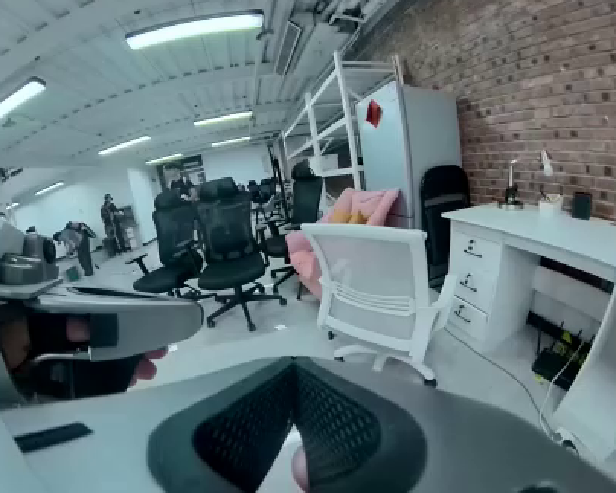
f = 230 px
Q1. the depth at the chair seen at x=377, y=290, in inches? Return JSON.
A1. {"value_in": 33.5}

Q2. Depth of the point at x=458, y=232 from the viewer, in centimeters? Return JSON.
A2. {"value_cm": 113.8}

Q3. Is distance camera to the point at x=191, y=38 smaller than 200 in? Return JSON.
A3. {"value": true}

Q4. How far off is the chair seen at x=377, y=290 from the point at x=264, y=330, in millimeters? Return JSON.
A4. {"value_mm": 1115}

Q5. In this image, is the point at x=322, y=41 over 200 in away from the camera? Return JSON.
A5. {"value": false}

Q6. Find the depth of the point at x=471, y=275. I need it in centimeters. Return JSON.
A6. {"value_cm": 109.7}

